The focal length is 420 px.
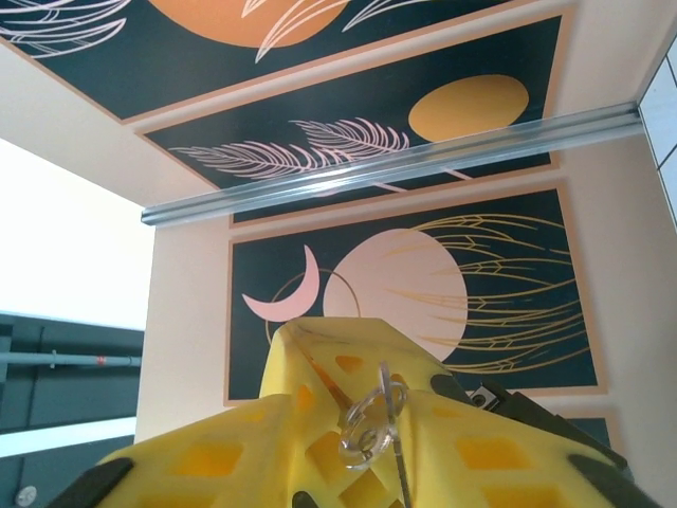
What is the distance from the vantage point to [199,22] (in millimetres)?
465

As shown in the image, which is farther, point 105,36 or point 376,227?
point 376,227

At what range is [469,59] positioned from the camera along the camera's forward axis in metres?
0.54

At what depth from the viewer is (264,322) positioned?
0.79m

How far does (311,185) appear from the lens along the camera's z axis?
813 mm

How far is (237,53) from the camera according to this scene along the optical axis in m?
0.51

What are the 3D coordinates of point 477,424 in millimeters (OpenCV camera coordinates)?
(24, 29, 72)

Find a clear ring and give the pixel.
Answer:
(365,436)

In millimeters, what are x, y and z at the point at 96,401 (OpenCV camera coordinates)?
(-1155, 685, 1980)

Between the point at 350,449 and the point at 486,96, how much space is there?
0.62 m

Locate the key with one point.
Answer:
(390, 406)

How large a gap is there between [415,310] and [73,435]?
5.920 ft

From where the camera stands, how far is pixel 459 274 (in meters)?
0.69

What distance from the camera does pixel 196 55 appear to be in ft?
1.67

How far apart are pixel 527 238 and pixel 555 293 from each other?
0.10 meters

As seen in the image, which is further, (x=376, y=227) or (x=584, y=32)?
(x=376, y=227)

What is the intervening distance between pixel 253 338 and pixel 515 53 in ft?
2.04

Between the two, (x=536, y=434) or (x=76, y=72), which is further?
(x=76, y=72)

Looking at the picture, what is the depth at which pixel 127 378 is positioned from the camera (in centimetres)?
215.1
